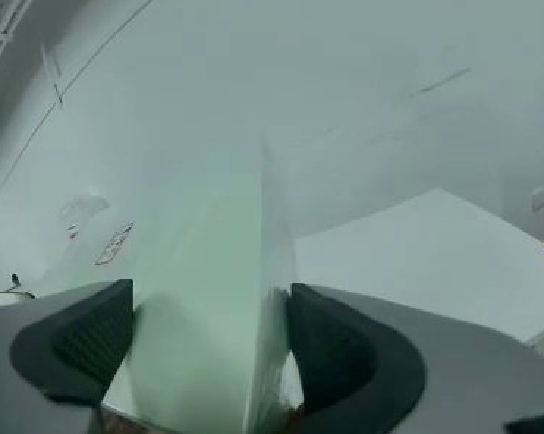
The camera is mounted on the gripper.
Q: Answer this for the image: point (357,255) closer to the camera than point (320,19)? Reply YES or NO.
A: YES
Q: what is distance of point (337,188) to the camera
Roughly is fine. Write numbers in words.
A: Ninety-seven centimetres
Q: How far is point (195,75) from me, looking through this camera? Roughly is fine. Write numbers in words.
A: Eighty-seven centimetres
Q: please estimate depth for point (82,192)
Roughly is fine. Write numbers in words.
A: One hundred twenty-four centimetres
